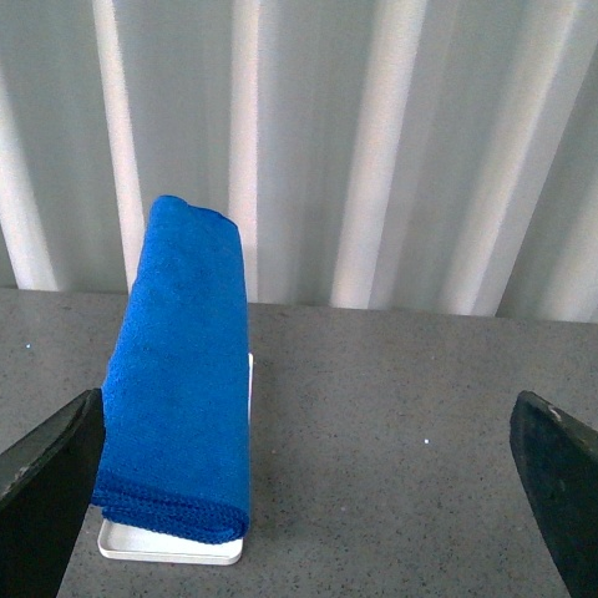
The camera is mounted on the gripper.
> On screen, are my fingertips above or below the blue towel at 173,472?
The fingertips appear above the blue towel at 173,472 in the camera image.
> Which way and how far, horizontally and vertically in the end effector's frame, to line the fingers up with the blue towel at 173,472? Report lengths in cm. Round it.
It's 6 cm to the left and 15 cm down in the gripper's frame.
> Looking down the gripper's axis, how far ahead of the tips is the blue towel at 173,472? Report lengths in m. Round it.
Looks like 0.12 m.
